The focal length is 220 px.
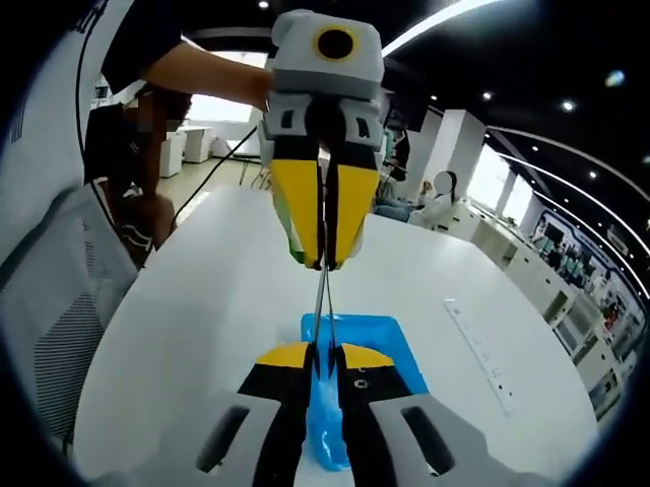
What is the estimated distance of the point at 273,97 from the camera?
0.392 feet

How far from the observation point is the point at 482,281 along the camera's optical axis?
575mm

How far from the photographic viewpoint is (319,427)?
13.6 cm

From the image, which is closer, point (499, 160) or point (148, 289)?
point (148, 289)

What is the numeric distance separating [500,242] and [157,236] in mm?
3803

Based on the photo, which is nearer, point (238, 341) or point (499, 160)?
point (238, 341)

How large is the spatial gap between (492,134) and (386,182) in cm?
368.0

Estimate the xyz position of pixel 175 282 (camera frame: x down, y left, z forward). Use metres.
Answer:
(0.050, 0.223, 0.256)

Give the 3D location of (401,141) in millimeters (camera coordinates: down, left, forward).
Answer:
(-1171, -817, 2041)

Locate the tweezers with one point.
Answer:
(322, 294)

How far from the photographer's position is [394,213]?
2112 mm

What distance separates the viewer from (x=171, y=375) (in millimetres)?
149

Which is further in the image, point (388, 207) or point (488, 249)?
point (488, 249)

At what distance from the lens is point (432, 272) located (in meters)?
0.520

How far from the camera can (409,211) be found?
2.106 meters

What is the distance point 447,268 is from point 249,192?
659mm

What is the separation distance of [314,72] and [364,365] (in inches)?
6.90

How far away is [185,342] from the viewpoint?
0.190 m
